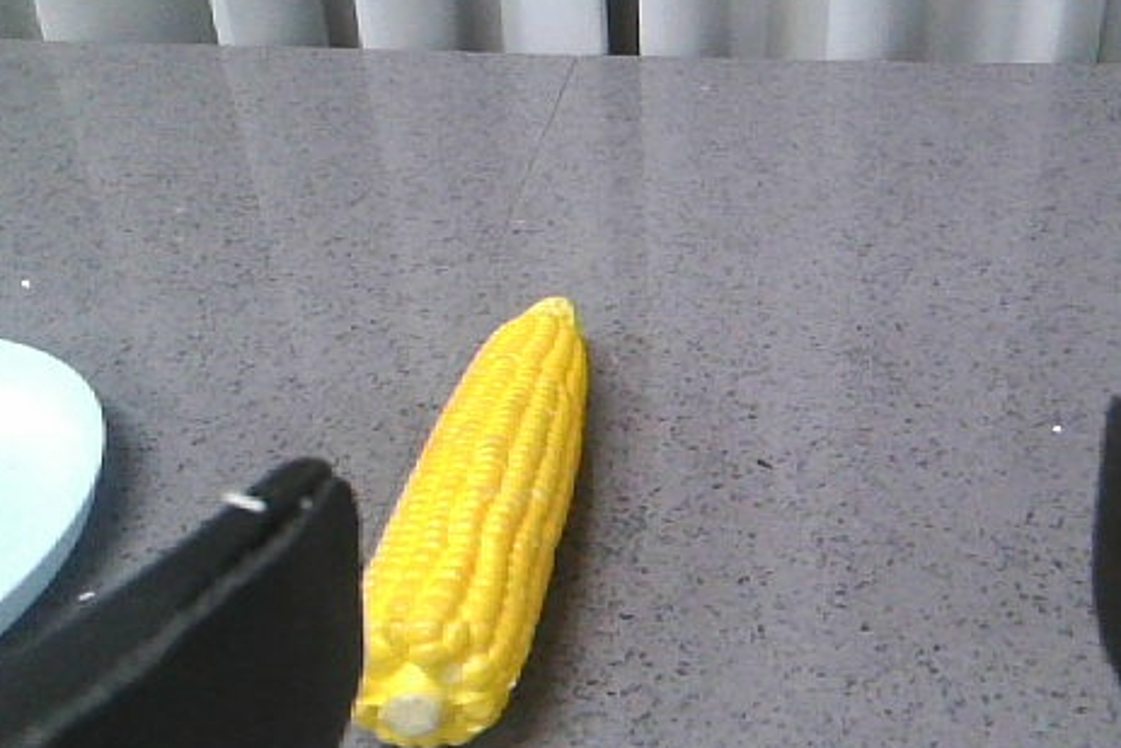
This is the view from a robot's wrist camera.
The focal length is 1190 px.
**Question:** Is the corn's width bigger than 6 centimetres? (Y/N)
**Answer:** N

**Question:** Which has more distance from the camera: the corn or the plate?
**Answer:** The plate

